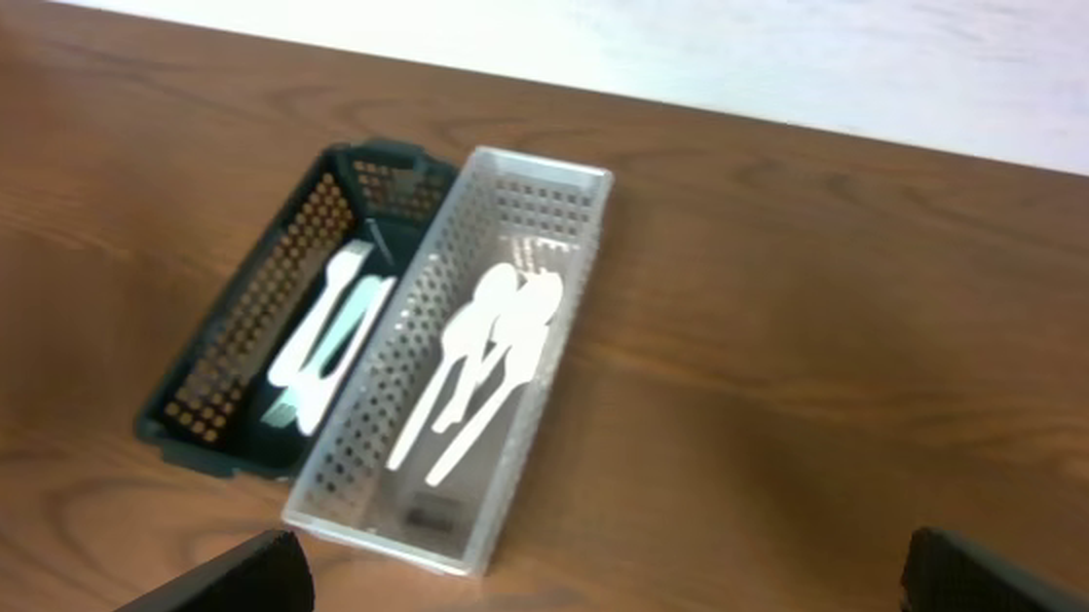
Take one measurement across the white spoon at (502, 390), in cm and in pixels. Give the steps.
Actual size: about 14.8 cm
Edge pixels: (447, 476), (545, 326)
Size in pixels = sqrt((545 - 447)^2 + (476 - 326)^2) = 179 px
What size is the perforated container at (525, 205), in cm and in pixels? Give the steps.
Actual size: about 33.2 cm
Edge pixels: (380, 550), (528, 156)
Size in pixels = sqrt((528 - 380)^2 + (550 - 156)^2) = 421 px
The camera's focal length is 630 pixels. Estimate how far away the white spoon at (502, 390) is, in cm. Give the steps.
Distance from the camera = focal length * actual size / size in pixels = 630 * 14.8 / 179 = 52.1 cm
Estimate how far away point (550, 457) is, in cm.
49.9
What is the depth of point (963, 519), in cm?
46.5
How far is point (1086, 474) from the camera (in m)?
0.48
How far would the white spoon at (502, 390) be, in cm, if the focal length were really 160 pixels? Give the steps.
Distance from the camera = focal length * actual size / size in pixels = 160 * 14.8 / 179 = 13.2 cm
